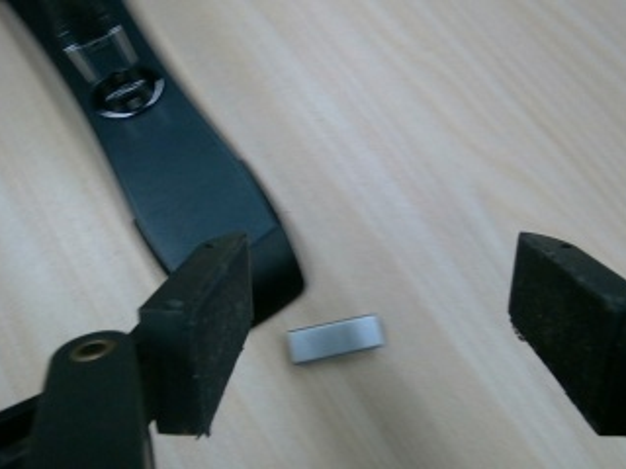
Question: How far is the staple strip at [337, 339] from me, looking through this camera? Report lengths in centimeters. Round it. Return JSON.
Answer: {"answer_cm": 16}

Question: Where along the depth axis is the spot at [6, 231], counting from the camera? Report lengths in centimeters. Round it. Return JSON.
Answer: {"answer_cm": 18}

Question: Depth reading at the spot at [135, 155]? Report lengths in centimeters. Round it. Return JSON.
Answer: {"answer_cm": 17}

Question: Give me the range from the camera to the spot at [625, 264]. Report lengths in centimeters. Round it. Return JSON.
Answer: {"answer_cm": 18}

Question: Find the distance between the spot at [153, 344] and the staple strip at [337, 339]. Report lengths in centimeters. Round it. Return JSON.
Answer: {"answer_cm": 10}

